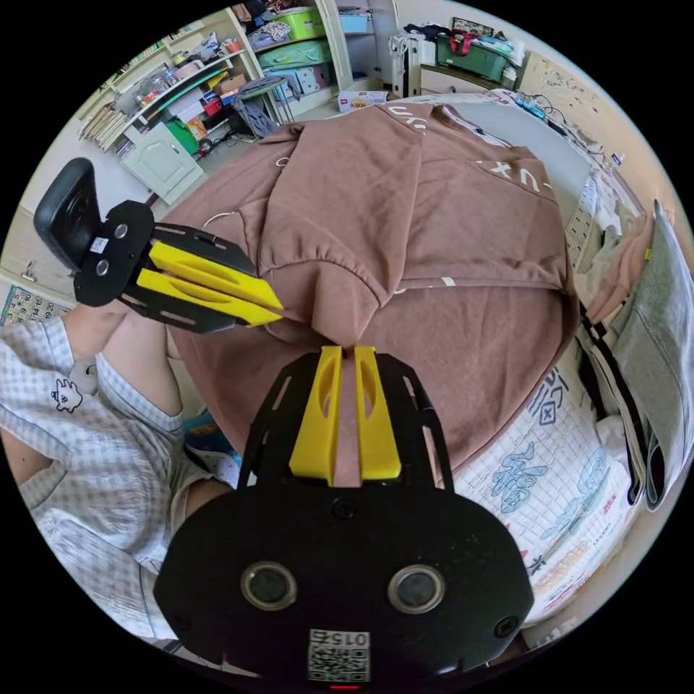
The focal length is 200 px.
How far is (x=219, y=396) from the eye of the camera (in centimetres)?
19.4

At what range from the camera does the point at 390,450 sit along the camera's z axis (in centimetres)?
6.4

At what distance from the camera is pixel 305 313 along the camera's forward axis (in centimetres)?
17.7

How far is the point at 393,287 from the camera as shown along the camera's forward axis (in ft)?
0.562

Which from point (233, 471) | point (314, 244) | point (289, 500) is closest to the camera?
point (289, 500)

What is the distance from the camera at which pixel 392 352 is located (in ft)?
0.581

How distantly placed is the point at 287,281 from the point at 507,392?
242 millimetres

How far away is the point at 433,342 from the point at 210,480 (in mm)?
577

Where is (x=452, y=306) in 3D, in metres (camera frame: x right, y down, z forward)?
(0.099, -0.044, 0.176)

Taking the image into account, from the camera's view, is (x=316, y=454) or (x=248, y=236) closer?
(x=316, y=454)

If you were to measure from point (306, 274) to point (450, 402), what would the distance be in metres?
0.178

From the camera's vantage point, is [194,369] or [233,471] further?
[233,471]

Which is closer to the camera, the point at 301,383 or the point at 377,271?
the point at 301,383

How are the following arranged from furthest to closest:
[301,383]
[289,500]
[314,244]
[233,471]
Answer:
[233,471], [314,244], [301,383], [289,500]

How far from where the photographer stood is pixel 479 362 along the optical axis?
17.0cm

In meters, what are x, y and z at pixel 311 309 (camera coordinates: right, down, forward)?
(-0.032, -0.039, 0.175)

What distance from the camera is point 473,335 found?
171mm

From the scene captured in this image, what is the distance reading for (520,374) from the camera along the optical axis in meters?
0.162

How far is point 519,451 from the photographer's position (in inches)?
6.62

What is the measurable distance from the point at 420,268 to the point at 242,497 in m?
0.204

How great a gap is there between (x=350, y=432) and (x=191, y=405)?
0.971m

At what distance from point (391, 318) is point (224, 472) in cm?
57.8

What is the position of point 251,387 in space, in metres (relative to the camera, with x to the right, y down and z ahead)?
(-0.096, 0.035, 0.187)
